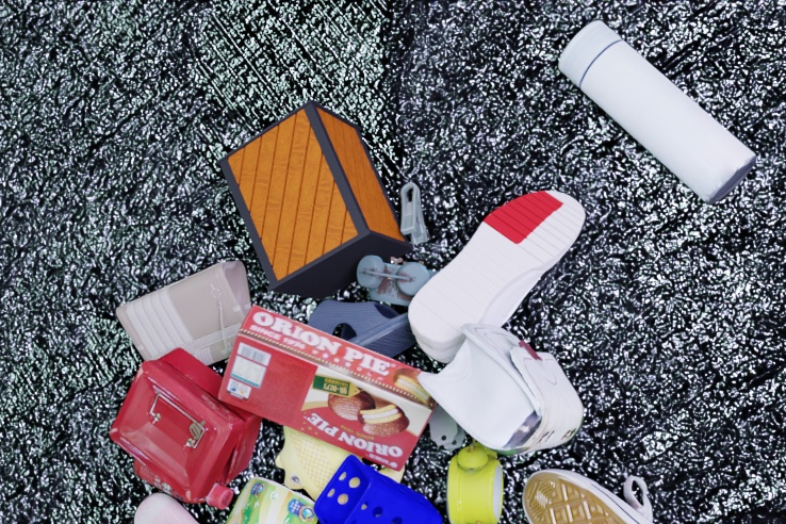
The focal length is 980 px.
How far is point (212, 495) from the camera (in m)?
1.274
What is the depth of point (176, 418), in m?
1.188
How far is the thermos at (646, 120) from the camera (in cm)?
104.2
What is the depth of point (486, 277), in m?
1.065
